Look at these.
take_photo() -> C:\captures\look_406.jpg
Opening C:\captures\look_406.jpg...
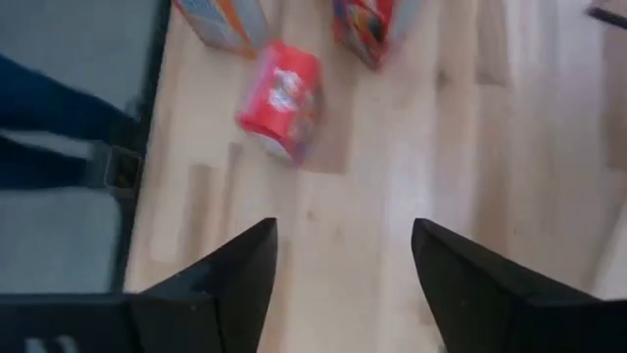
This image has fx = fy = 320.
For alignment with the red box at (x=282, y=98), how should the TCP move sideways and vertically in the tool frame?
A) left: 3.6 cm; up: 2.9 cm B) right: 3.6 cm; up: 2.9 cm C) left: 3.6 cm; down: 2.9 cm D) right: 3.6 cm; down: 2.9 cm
A)
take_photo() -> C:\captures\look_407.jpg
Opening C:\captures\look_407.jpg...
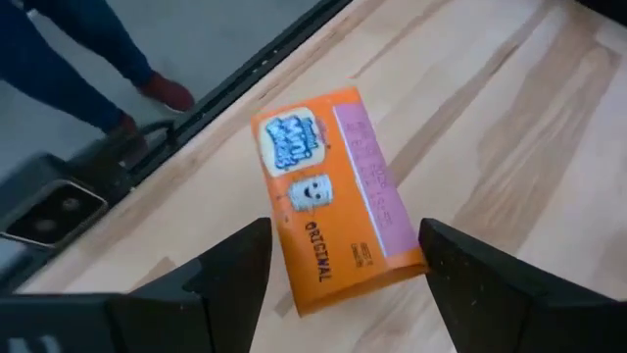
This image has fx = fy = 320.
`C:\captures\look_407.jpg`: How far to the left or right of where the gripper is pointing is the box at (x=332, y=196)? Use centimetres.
Left: 0.6 cm.
